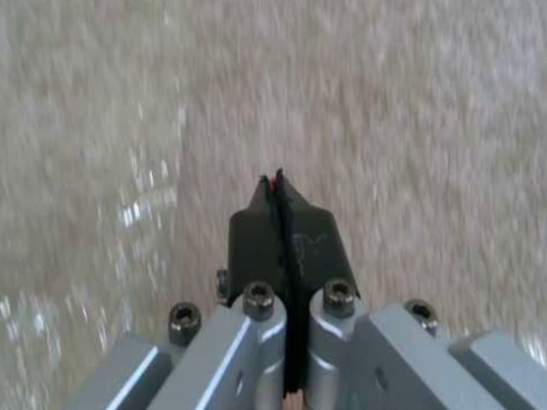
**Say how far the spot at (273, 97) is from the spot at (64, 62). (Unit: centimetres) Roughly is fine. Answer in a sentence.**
I'd say 12 cm.

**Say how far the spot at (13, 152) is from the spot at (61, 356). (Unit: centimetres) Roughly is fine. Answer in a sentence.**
I'd say 9 cm.

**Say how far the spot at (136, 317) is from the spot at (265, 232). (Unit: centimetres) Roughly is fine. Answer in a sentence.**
I'd say 8 cm.

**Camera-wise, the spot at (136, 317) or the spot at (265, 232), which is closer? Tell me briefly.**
Closer: the spot at (265, 232)

